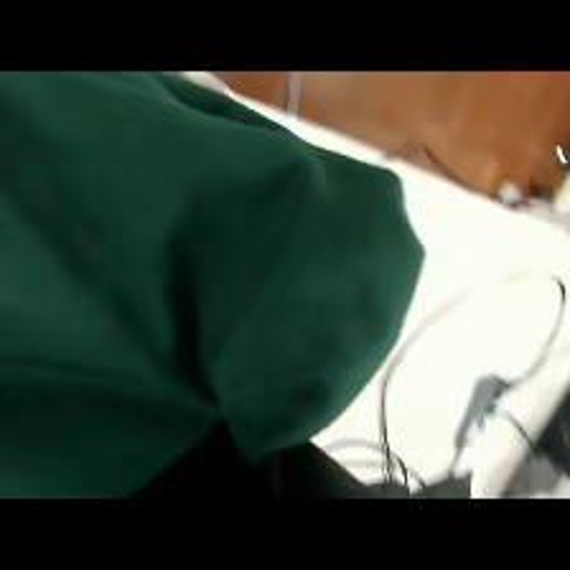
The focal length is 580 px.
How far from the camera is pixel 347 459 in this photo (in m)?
0.664

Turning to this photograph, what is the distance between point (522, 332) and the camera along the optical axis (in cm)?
73.9

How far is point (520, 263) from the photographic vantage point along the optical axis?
2.271 feet

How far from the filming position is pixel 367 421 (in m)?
0.661

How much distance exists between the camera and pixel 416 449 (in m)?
0.716

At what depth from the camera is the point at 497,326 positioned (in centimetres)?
71.1

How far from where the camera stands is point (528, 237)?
0.685 m
